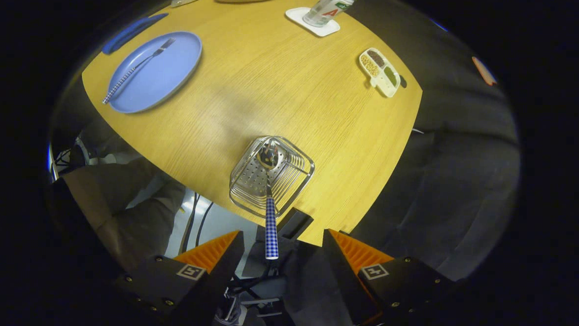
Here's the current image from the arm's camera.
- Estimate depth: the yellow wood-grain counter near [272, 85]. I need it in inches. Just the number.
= 10.2
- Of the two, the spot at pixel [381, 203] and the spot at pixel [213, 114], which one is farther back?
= spot at pixel [381, 203]
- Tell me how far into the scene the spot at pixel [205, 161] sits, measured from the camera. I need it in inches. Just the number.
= 9.7
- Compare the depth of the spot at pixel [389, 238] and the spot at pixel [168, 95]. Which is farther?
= spot at pixel [389, 238]
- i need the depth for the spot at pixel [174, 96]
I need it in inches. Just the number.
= 8.0
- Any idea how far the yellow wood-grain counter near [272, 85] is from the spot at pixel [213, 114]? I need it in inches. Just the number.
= 4.6
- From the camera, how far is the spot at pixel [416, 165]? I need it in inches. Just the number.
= 19.8
